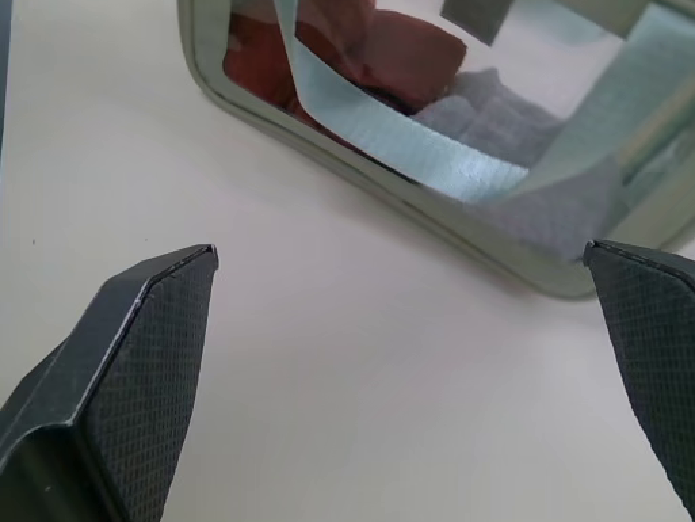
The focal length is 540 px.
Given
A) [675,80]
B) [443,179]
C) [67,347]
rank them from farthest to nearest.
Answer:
1. [443,179]
2. [675,80]
3. [67,347]

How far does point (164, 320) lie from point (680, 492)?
7.5 centimetres

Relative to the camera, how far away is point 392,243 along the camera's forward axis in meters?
0.27

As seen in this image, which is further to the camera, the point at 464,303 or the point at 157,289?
the point at 464,303

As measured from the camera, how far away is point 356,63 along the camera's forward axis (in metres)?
0.24

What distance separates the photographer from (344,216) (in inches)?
10.81

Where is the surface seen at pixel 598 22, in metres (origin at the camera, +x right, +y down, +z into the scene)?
(0.080, -0.076, 0.164)

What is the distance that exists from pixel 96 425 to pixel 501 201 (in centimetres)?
20.4

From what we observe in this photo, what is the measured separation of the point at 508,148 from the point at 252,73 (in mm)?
128

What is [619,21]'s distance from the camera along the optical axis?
15.9 cm

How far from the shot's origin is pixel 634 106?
17.5 centimetres

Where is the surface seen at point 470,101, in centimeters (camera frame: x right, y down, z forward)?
(5.8, -7.5, 24.6)

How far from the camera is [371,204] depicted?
281 mm

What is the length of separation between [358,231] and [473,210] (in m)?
0.06

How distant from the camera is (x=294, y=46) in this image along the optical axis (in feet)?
0.71

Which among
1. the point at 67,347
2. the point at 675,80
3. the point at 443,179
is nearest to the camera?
the point at 67,347

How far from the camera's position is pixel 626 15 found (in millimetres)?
157

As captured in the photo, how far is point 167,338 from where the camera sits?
0.08 metres

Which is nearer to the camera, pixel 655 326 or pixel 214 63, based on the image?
pixel 655 326

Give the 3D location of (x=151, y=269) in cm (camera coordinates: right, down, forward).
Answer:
(-2.9, 0.1, 8.0)

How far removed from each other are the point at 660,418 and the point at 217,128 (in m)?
0.26

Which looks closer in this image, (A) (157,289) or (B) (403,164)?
(A) (157,289)

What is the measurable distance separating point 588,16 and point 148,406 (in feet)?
0.56
